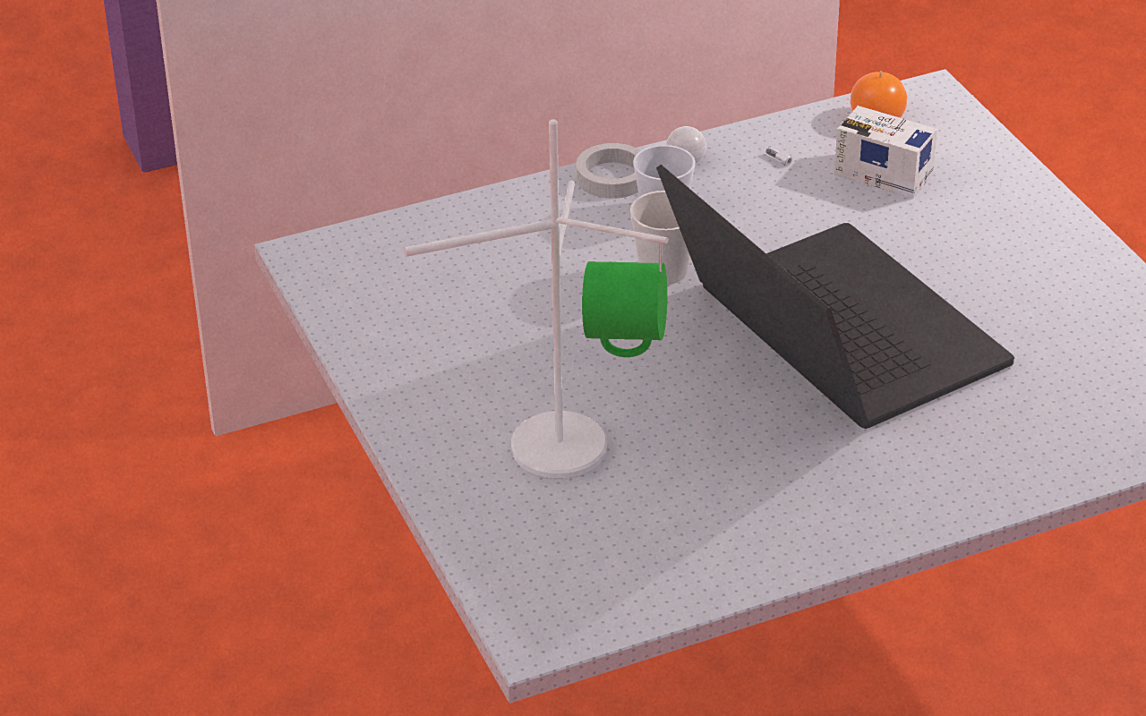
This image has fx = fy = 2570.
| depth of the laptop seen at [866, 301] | 3.37 m. |
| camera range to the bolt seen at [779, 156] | 3.64 m. |
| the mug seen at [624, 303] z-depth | 2.87 m. |
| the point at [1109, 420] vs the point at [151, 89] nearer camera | The point at [1109, 420]. |
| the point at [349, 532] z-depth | 3.95 m. |
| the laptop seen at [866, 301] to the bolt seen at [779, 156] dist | 0.35 m. |
